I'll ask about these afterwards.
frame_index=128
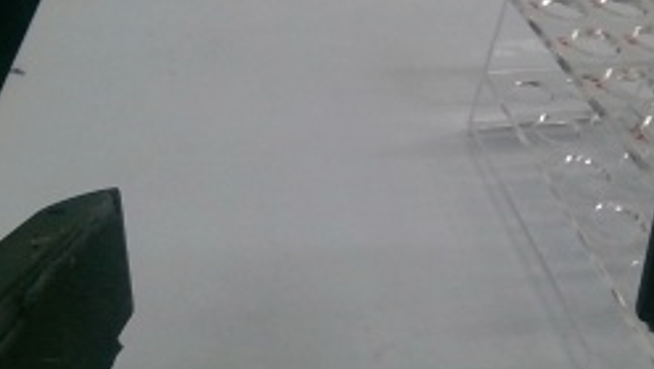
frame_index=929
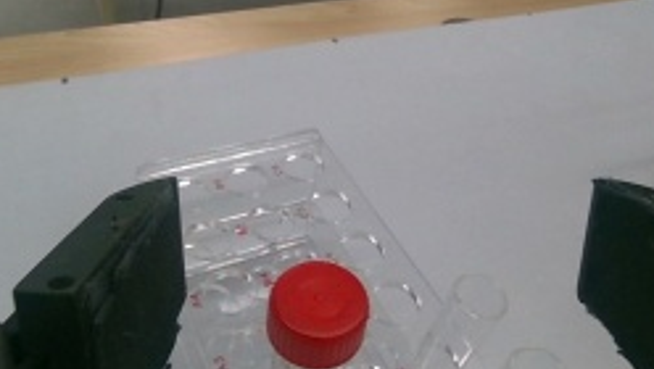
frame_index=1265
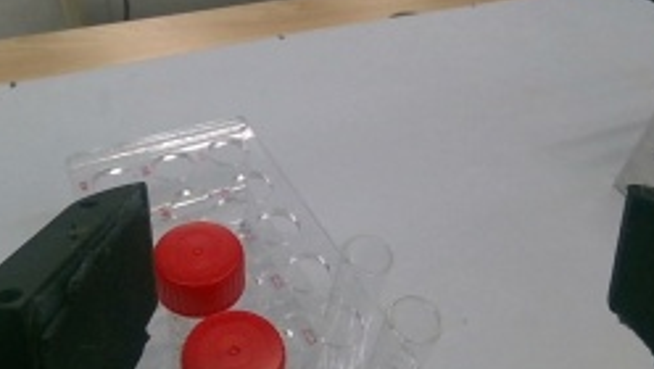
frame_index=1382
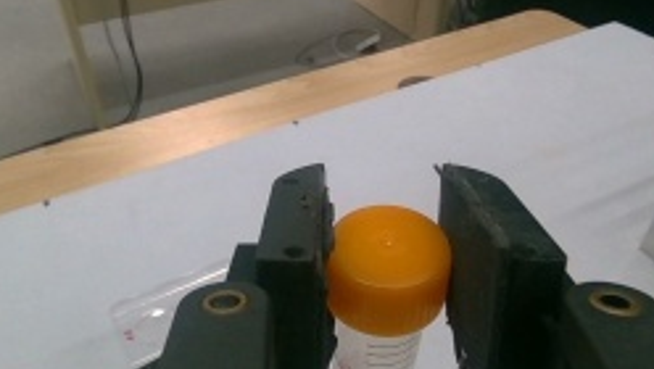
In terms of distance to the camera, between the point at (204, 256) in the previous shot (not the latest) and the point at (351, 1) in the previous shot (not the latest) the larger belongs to the point at (351, 1) in the previous shot (not the latest).
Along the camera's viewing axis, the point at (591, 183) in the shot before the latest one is 37 centimeters out.
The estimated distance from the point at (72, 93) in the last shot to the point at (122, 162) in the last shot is 156 centimeters.
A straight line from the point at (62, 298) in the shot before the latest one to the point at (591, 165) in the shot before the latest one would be 38 centimeters long.
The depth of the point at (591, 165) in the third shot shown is 38 centimeters.
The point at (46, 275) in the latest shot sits 35 centimeters from the camera.
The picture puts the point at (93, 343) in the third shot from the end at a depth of 7 centimeters.
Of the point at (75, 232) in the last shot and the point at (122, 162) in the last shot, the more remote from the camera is the point at (122, 162) in the last shot.
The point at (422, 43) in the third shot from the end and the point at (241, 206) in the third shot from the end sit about 30 centimeters from each other.
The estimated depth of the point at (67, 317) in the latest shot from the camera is 32 centimeters.
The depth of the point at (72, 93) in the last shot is 185 centimeters.
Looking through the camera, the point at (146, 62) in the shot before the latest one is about 42 centimeters away.
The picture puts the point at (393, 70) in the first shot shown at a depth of 30 centimeters.
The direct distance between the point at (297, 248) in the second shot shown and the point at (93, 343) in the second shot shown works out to 14 centimeters.
